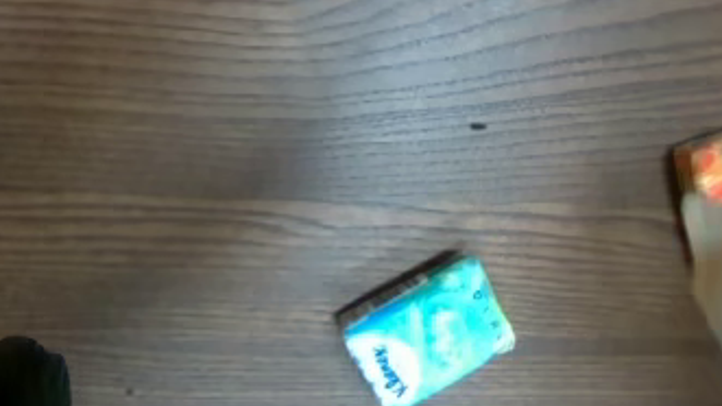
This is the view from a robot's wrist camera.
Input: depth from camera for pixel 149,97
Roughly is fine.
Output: around 34 cm
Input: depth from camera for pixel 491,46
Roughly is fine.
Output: around 36 cm
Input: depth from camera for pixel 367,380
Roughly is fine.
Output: around 35 cm
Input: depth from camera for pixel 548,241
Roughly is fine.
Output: around 38 cm
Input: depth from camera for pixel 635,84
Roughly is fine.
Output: around 37 cm
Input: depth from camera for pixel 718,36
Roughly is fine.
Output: around 37 cm
